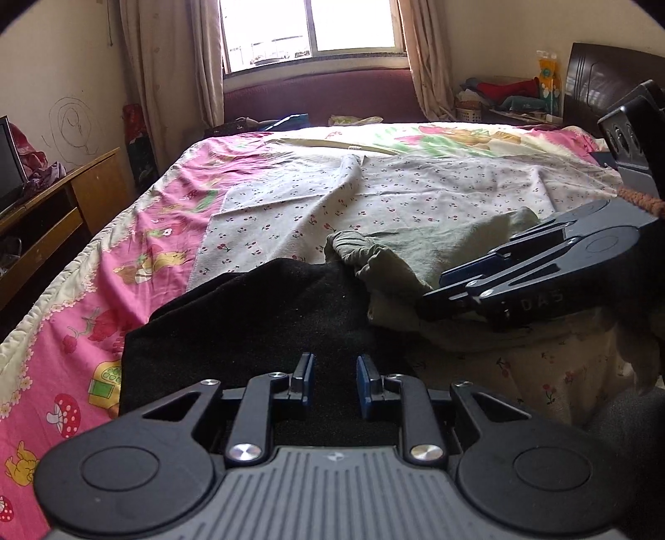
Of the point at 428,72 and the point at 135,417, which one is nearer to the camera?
the point at 135,417

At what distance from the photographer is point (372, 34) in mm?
1801

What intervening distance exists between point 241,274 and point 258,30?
8.369 feet

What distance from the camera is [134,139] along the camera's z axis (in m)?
1.736

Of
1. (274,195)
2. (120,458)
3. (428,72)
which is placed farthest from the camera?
(428,72)

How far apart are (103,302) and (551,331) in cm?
51.0

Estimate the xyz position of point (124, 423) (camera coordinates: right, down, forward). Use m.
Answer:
(-0.054, 0.035, 0.060)

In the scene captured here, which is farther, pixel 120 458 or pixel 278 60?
pixel 278 60

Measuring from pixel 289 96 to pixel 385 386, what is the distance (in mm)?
2234

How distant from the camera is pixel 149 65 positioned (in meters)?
1.477

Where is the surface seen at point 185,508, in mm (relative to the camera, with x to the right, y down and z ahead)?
(-27, 39, 40)

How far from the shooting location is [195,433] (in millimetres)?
65

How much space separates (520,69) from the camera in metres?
1.520

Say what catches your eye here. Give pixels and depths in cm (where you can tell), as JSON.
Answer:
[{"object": "window", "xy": [307, 29]}, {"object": "white cherry-print sheet", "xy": [415, 191], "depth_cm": 52.1}, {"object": "black garment", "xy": [258, 327], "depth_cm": 21.6}, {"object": "bed", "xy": [83, 290], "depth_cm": 36.3}, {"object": "olive-green pants", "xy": [386, 266], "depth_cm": 19.6}, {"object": "pink cartoon quilt", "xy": [137, 232], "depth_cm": 52.5}]

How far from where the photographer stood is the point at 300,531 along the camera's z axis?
1.55 inches

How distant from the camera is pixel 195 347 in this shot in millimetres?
201

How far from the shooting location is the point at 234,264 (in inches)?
14.02

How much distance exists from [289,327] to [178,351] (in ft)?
0.271
